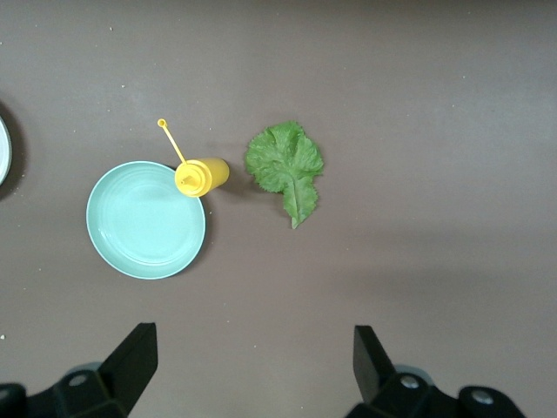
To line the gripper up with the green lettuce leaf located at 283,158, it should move 19 millimetres to the right and 98 millimetres up.
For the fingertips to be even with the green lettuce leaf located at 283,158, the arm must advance 392 millimetres.
